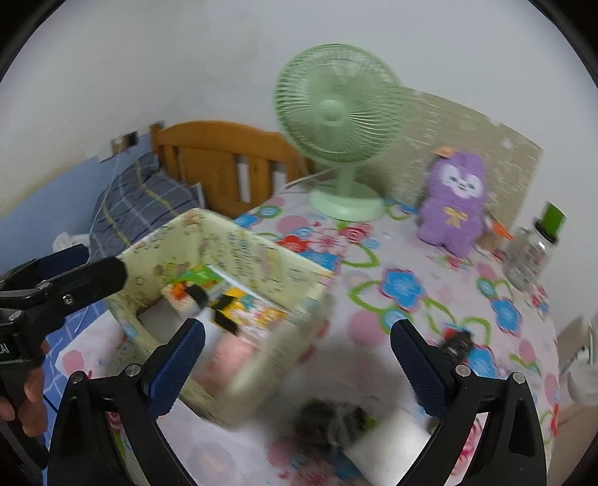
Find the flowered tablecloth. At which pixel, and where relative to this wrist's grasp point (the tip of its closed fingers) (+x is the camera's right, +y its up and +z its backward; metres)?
(411,291), offset (0.168, -0.016, -0.180)

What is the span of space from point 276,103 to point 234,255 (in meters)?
0.273

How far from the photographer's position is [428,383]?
0.066 meters

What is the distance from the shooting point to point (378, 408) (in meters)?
0.187

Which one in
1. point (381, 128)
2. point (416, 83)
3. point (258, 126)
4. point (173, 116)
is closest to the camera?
point (381, 128)

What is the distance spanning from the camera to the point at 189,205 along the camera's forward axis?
2.689ft

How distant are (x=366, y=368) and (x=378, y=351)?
28 millimetres

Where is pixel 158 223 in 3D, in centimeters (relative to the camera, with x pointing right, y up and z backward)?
(-50.2, 11.8, -72.2)

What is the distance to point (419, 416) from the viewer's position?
17.4 cm

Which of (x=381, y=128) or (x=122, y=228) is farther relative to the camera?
(x=122, y=228)

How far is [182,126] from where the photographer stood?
0.782 m

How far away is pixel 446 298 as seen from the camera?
0.299 meters

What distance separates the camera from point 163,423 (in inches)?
6.22

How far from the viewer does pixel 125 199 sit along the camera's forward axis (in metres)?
0.765

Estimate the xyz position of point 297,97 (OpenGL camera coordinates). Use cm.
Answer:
(0.1, 25.1, -30.0)

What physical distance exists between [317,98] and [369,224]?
0.844 ft

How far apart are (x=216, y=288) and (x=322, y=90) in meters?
0.312

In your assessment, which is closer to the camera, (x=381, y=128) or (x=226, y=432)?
(x=226, y=432)
